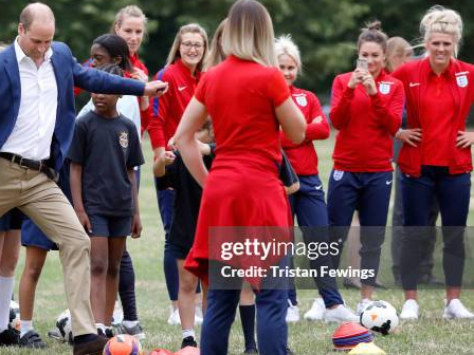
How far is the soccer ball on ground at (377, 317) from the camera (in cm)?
1657.8
